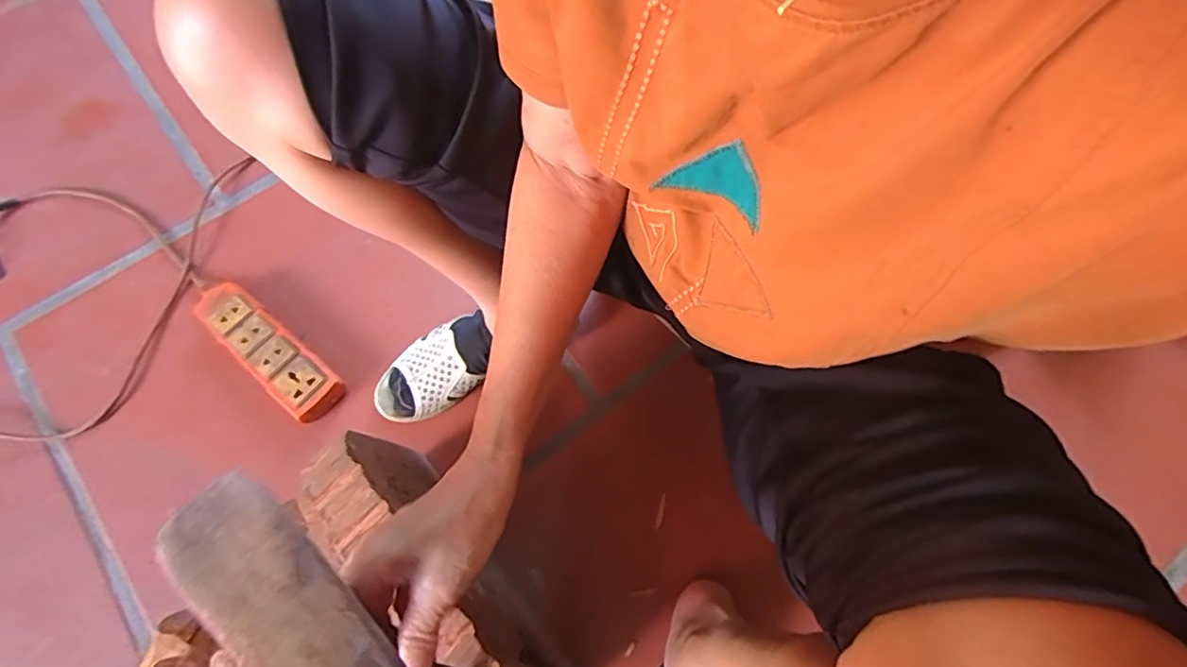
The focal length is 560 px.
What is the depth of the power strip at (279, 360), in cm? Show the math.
Edges: (204, 288), (328, 412)
Actual size ≈ 20.3 cm
Size in pixels = √((328 - 204)² + (412 - 288)²) = 175 px
Distance = focal length × actual size / size in pixels = 560 × 20.3 / 175 = 65.0 cm
